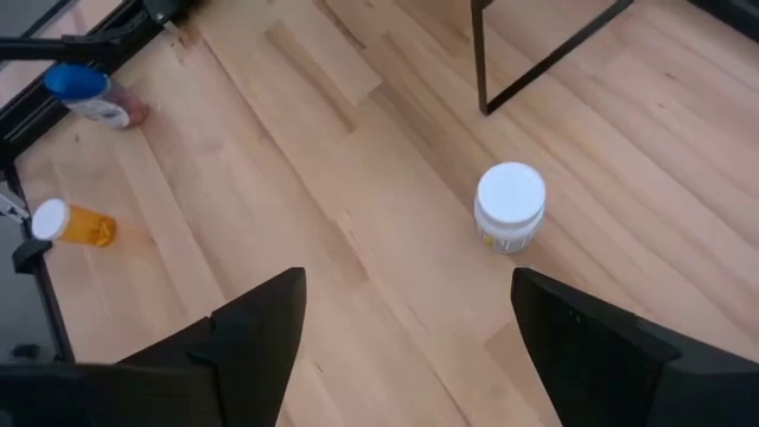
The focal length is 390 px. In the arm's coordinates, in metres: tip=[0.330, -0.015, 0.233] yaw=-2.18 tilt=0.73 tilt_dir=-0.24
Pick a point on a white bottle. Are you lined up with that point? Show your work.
White bottle: at (510, 208)
Spot straight below the gripper: (476, 320)
Error right in the picture ≈ 0.034 m
Error up in the picture ≈ 0.066 m
Picture right, in the arm's axes = (cos(yaw), sin(yaw)) = (cos(-2.18), sin(-2.18)) = (-0.572, -0.820)
Picture up, in the arm's axes = (-sin(yaw), cos(yaw)) = (0.820, -0.572)
Move = error right · picture right + error up · picture up = 0.034 · (-0.572, -0.820) + 0.066 · (0.820, -0.572) = (0.035, -0.066) m
Goal = tip + move = (0.330, -0.015) + (0.035, -0.066) = (0.365, -0.081) m
Length of the move = √(0.035² + (-0.066)²) = 0.075 m
Lined up (within 0.02 m)? 0.075 ≥ 0.02, so no
